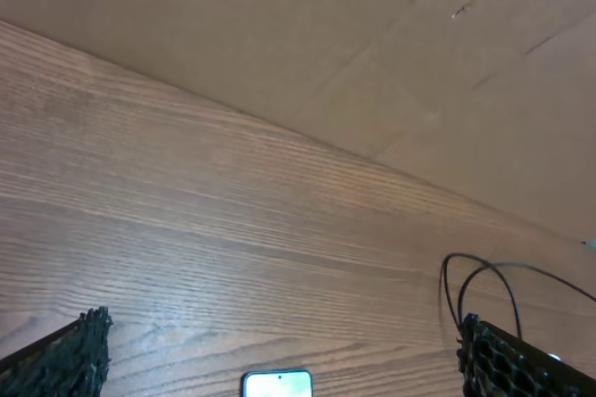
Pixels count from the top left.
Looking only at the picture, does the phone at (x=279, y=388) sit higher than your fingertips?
no

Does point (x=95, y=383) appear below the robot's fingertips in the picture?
yes

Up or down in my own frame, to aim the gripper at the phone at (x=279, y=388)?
down

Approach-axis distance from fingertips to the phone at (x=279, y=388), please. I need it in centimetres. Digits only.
17

